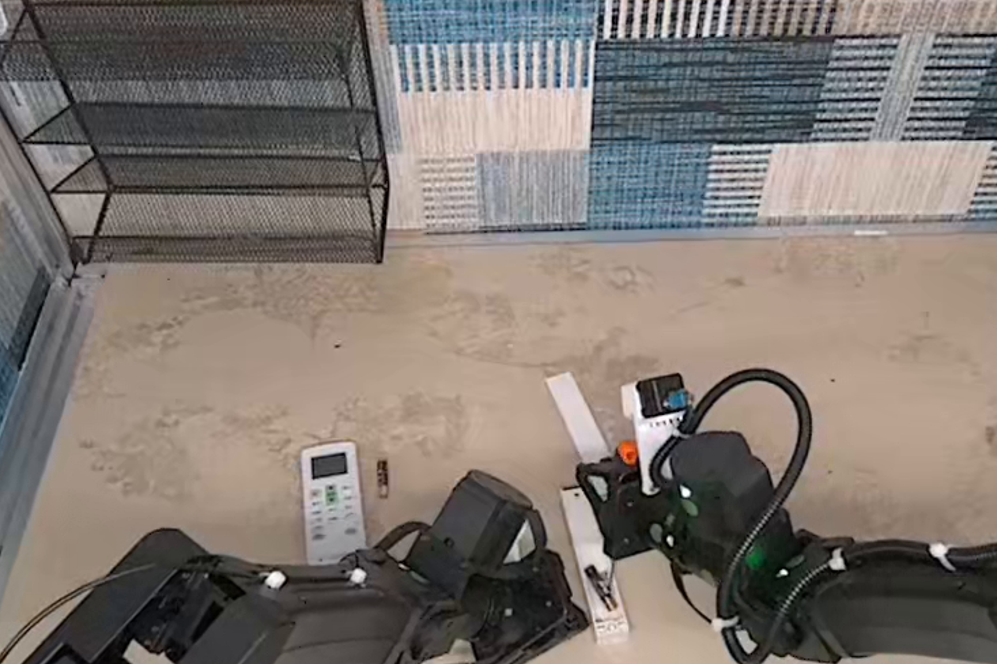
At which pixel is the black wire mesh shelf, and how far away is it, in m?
(173, 108), 1.129 m
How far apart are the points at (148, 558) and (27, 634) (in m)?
0.075
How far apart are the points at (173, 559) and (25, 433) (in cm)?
67.8
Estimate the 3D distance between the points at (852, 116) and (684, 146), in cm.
19.0
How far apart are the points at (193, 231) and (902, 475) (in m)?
0.845
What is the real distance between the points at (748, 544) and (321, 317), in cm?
61.1
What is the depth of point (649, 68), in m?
1.115
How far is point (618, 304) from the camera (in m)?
1.189
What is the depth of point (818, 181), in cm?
124.8
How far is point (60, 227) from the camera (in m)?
1.236
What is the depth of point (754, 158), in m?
1.217
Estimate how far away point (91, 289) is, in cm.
121.5
